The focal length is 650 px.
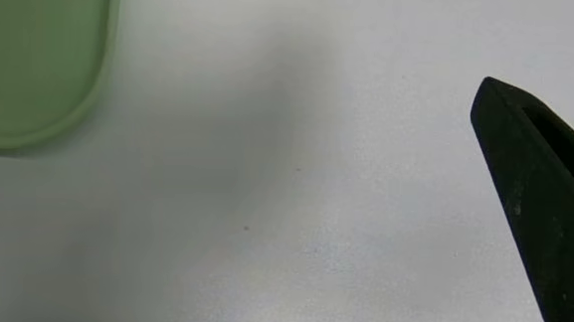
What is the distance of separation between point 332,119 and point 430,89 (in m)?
0.034

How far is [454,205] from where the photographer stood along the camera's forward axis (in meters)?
0.225

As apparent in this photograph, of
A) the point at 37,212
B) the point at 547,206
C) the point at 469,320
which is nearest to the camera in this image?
the point at 547,206

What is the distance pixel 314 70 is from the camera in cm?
21.9

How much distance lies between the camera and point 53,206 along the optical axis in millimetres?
205

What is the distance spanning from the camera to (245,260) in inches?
8.44

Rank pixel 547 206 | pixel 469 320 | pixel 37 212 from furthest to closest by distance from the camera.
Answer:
pixel 469 320 → pixel 37 212 → pixel 547 206

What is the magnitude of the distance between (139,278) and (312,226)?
0.195ft

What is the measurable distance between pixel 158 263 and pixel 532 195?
5.31 inches

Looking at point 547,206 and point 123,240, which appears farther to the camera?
point 123,240

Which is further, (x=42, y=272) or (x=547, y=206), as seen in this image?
(x=42, y=272)

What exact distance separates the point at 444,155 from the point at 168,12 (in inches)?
4.04

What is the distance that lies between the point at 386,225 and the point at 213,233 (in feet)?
0.186

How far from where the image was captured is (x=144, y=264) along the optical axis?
0.688 feet

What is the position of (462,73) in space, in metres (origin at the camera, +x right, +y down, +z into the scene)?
(0.057, -0.030, 0.226)

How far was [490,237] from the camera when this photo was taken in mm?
226

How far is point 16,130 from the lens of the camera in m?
0.202

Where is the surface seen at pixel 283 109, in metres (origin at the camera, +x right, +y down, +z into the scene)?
(-0.002, -0.017, 0.217)

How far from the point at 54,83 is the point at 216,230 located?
0.072 m

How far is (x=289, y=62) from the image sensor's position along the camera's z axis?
0.218 metres

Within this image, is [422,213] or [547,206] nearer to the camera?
[547,206]

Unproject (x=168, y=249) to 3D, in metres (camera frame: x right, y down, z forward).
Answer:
(-0.039, 0.029, 0.211)

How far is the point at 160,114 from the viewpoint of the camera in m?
0.211
